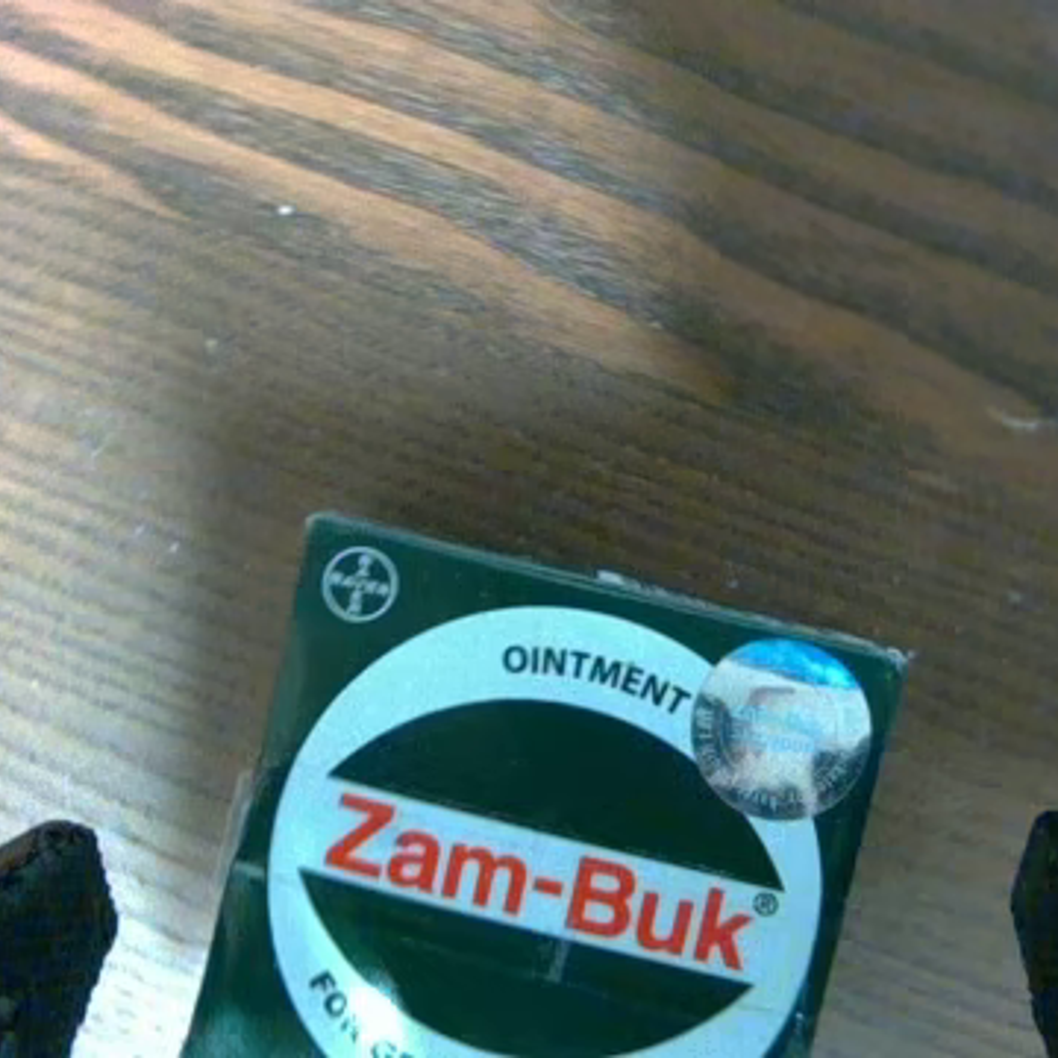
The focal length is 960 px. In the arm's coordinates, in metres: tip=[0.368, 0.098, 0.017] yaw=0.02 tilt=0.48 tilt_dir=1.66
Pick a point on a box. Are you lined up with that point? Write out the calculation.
Box: at (562, 809)
Going straight down, the gripper lands at: (531, 857)
Gap right in the picture ~ 0.004 m
Gap up in the picture ~ 0.005 m
Picture right, in the arm's axes = (cos(yaw), sin(yaw)) = (cos(0.02), sin(0.02)) = (1.000, 0.020)
Picture up, in the arm's axes = (-sin(yaw), cos(yaw)) = (-0.020, 1.000)
Move = gap right * picture right + gap up * picture up = 0.004 * (1.000, 0.020) + 0.005 * (-0.020, 1.000) = (0.004, 0.005) m
Goal = tip + move = (0.368, 0.098) + (0.004, 0.005) = (0.372, 0.103) m
Length of the move = sqrt(0.004**2 + 0.005**2) = 0.006 m
Lined up (within 0.02 m)? 0.006 < 0.02, so yes
